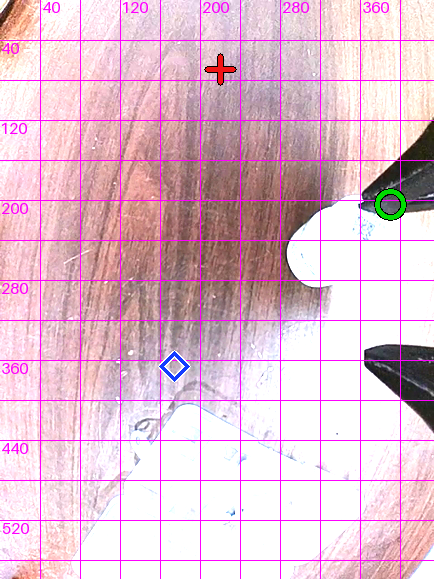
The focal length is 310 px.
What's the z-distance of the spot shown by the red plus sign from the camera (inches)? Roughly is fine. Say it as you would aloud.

five inches

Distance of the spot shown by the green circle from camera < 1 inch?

no

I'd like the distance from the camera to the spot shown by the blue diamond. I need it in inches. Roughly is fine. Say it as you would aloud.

six inches

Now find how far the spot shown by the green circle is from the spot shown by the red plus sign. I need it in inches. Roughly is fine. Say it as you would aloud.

five inches

